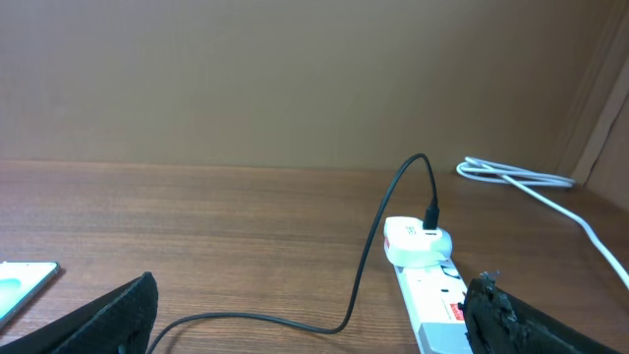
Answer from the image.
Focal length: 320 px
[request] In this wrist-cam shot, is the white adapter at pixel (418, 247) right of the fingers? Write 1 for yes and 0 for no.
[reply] 1
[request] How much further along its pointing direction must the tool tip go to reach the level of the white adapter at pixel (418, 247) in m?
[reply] 0.207
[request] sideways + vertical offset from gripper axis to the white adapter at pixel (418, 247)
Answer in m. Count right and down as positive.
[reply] 0.112, 0.139
